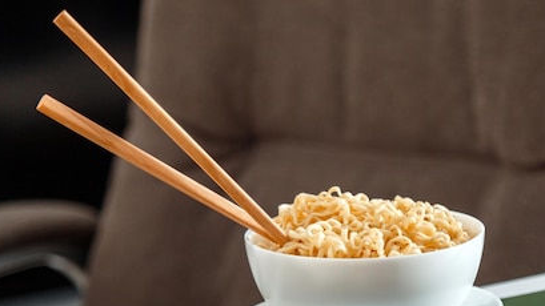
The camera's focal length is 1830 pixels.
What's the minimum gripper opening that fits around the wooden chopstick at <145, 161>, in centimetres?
Something like 0.9 cm.
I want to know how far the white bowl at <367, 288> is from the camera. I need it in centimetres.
Looks like 98.3 cm.
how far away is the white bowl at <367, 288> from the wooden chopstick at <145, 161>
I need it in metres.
Looks like 0.137 m.
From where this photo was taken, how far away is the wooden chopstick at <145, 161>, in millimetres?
The wooden chopstick at <145, 161> sits about 958 mm away.
